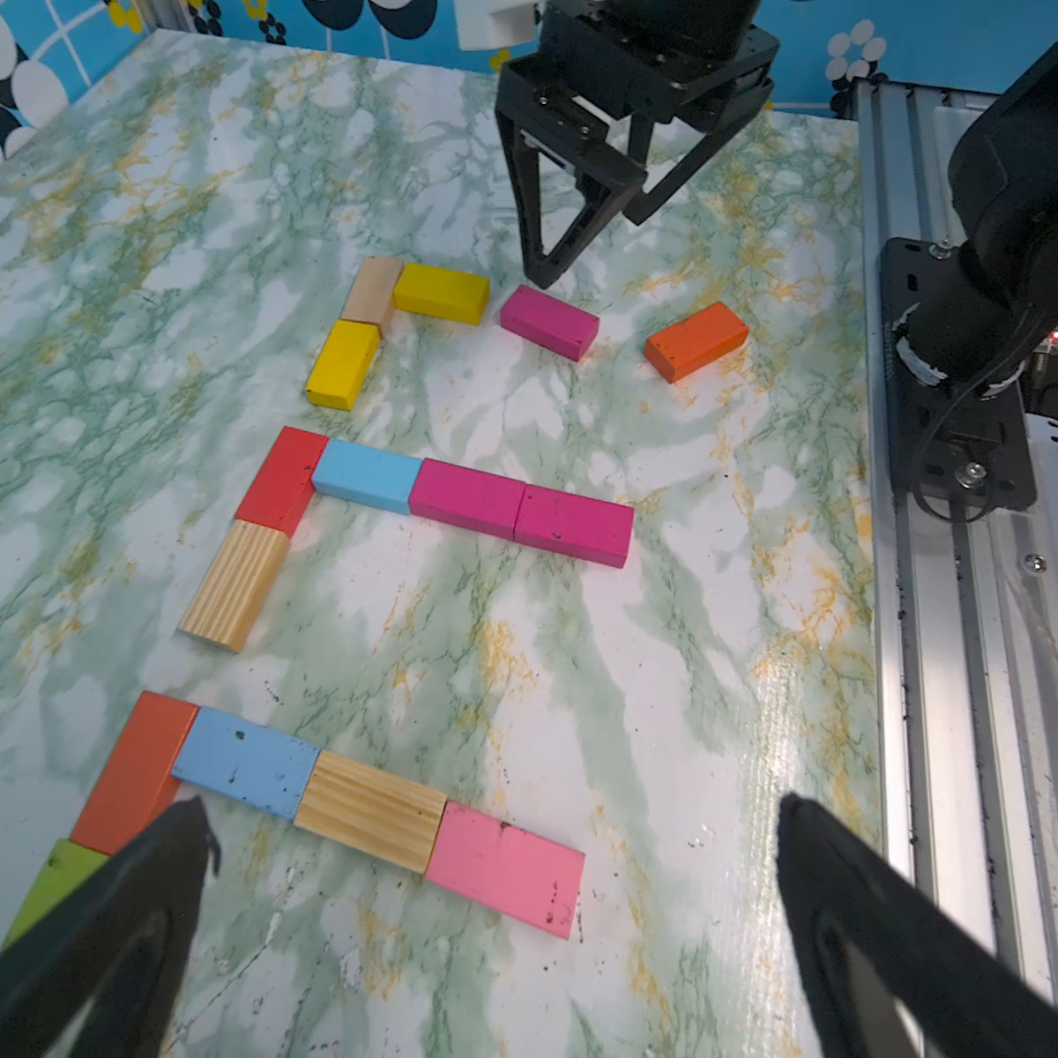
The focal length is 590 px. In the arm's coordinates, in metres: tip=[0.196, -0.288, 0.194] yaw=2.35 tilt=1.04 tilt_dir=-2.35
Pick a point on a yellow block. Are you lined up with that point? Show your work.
Yellow block: pixel (350, 346)
Going straight down, the gripper lands at: (492, 874)
Gap right in the image ≈ -0.087 m
Gap up in the image ≈ 0.272 m
Image right, in the arm's axes = (cos(yaw), sin(yaw)) = (cos(2.35), sin(2.35)) = (-0.703, 0.711)
Image up, in the arm's axes = (-sin(yaw), cos(yaw)) = (-0.711, -0.703)
Move = gap right · image right + gap up · image up = -0.087 · (-0.703, 0.711) + 0.272 · (-0.711, -0.703) = (-0.132, -0.253) m
New position = tip + move = (0.196, -0.288) + (-0.132, -0.253) = (0.064, -0.541) m
Length of the move = √((-0.132)² + (-0.253)²) = 0.285 m
Lined up (within 0.02 m)? 0.285 ≥ 0.02, so no
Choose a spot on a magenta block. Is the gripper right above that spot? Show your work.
Magenta block: pixel (538, 317)
Going straight down, the gripper lands at: (492, 874)
Gap right in the image ≈ 0.035 m
Gap up in the image ≈ 0.292 m
Image right, in the arm's axes = (cos(yaw), sin(yaw)) = (cos(2.35), sin(2.35)) = (-0.703, 0.711)
Image up, in the arm's axes = (-sin(yaw), cos(yaw)) = (-0.711, -0.703)
Move = gap right · image right + gap up · image up = 0.035 · (-0.703, 0.711) + 0.292 · (-0.711, -0.703) = (-0.232, -0.180) m
New position = tip + move = (0.196, -0.288) + (-0.232, -0.180) = (-0.036, -0.468) m
Length of the move = √((-0.232)² + (-0.180)²) = 0.294 m
Lined up (within 0.02 m)? 0.294 ≥ 0.02, so no
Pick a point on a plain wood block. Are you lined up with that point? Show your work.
Plain wood block: pixel (368, 809)
Going straight down, the gripper lands at: (492, 874)
Gap right in the image ≈ -0.052 m
Gap up in the image ≈ 0.022 m
Image right, in the arm's axes = (cos(yaw), sin(yaw)) = (cos(2.35), sin(2.35)) = (-0.703, 0.711)
Image up, in the arm's axes = (-sin(yaw), cos(yaw)) = (-0.711, -0.703)
Move = gap right · image right + gap up · image up = -0.052 · (-0.703, 0.711) + 0.022 · (-0.711, -0.703) = (0.021, -0.052) m
New position = tip + move = (0.196, -0.288) + (0.021, -0.052) = (0.217, -0.340) m
Length of the move = √(0.021² + (-0.052)²) = 0.056 m
Lined up (within 0.02 m)? 0.056 ≥ 0.02, so no
